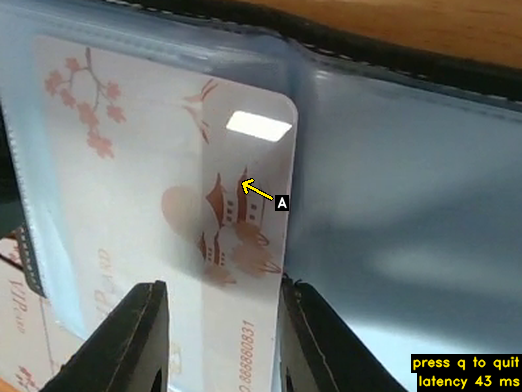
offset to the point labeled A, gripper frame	0.3 cm to the right, then 2.6 cm up, then 0.2 cm forward
